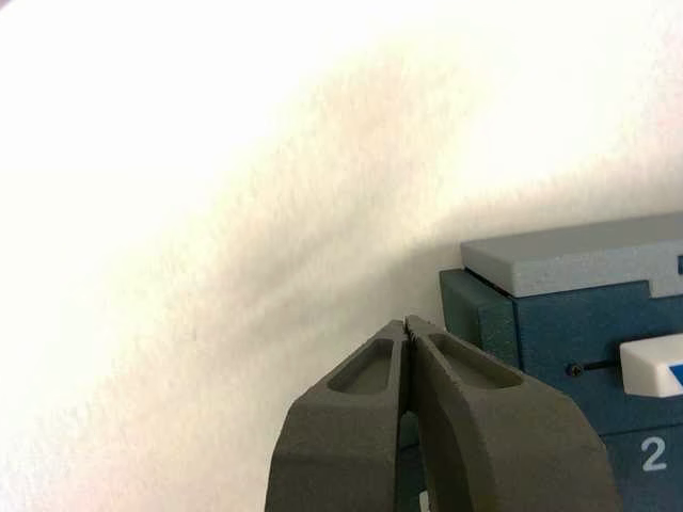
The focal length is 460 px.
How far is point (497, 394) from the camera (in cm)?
8.5
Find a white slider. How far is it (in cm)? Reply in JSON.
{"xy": [666, 365], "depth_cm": 11.1}
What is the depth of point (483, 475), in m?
0.071
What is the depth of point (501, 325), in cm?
12.3
